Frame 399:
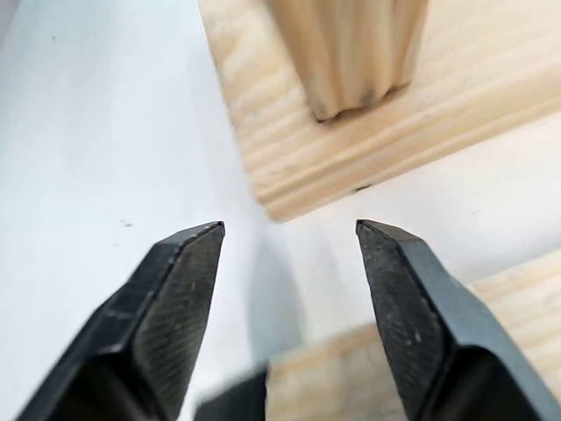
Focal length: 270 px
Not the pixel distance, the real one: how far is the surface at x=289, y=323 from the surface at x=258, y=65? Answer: 5.0 inches
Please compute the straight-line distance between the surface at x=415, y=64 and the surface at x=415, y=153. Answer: 1.4 inches
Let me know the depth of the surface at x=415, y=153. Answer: 4.6 inches
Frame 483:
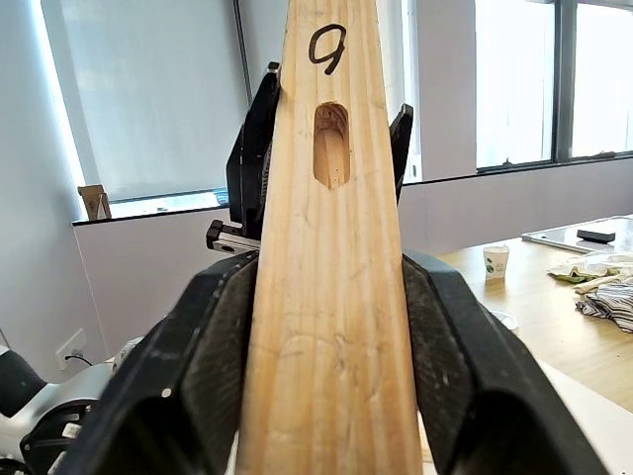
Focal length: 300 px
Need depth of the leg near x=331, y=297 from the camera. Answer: 3.0 inches
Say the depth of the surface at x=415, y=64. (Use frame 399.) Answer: 4.3 inches
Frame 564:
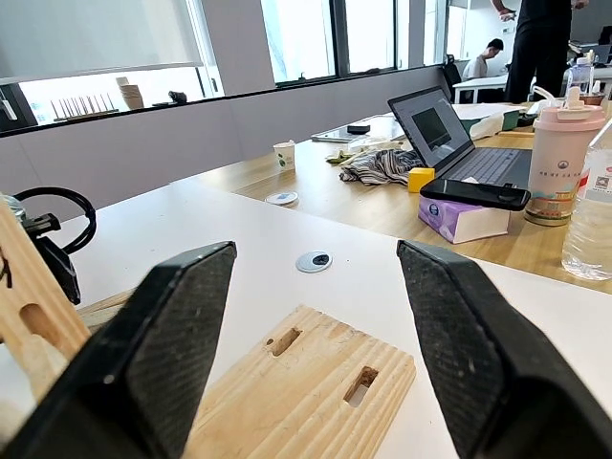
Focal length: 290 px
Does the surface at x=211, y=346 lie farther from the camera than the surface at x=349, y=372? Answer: Nope
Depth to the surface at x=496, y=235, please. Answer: 19.2 inches
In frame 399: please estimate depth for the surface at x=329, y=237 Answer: 4.6 inches
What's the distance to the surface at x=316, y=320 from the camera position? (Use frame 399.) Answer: 4.1 inches
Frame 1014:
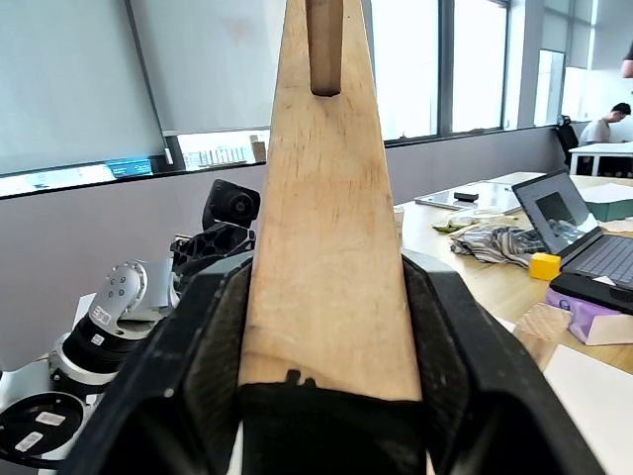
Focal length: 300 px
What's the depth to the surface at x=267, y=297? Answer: 3.0 inches
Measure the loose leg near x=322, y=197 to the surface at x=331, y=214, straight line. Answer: 0.3 inches
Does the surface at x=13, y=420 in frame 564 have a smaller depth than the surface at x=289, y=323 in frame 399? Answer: Nope
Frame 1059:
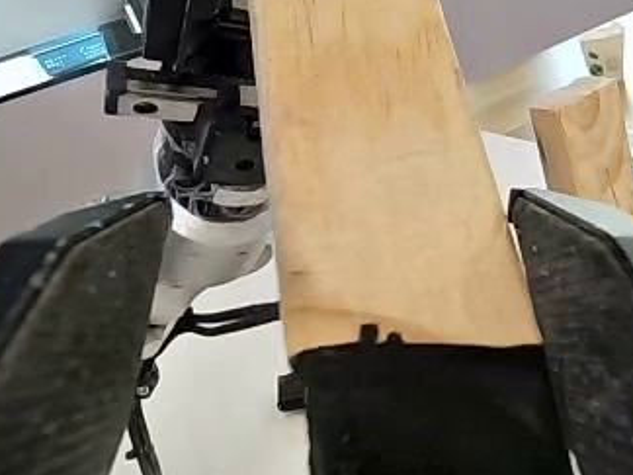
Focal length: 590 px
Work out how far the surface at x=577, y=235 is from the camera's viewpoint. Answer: 3.0 inches
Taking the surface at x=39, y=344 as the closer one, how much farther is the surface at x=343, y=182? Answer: 1.3 inches
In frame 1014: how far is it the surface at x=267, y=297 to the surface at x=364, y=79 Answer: 3.7 inches
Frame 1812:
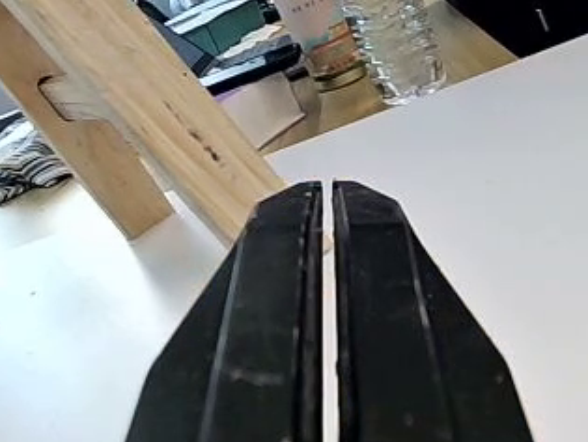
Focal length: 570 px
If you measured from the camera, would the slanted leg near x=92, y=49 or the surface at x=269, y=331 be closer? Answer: The surface at x=269, y=331
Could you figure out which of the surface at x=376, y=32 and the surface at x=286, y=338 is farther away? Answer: The surface at x=376, y=32
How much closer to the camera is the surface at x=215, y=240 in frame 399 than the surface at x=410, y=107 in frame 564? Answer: 25.4 inches
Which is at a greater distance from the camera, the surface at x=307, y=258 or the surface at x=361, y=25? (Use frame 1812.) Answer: The surface at x=361, y=25
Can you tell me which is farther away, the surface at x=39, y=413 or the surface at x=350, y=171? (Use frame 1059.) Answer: The surface at x=350, y=171
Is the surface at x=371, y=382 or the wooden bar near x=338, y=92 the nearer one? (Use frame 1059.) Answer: The surface at x=371, y=382
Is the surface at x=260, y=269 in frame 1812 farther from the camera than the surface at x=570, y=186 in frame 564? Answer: Nope
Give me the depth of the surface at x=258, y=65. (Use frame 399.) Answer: 5.4 inches
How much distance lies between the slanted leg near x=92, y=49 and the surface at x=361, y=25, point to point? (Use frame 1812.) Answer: 10.7 inches
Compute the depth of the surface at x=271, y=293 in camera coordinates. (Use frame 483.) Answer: 3.0 inches
